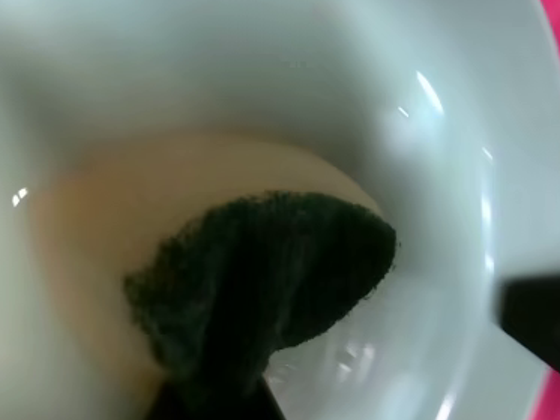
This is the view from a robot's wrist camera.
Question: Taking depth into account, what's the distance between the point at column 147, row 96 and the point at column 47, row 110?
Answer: ~1.7 cm

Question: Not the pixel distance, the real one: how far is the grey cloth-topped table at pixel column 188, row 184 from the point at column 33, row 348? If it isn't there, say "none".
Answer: none

